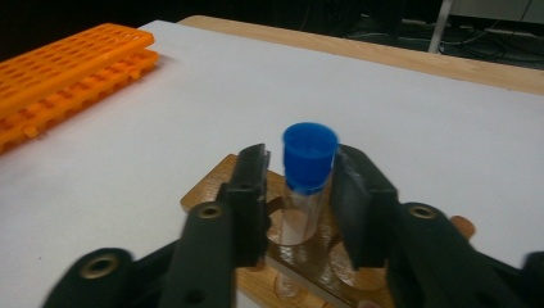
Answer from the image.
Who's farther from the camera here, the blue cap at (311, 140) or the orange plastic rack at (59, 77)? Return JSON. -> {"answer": "orange plastic rack"}
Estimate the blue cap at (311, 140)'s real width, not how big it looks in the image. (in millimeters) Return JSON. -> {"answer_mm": 12}
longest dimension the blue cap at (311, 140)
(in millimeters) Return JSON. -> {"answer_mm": 17}
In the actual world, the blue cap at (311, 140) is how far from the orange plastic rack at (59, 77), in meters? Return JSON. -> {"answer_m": 0.35}
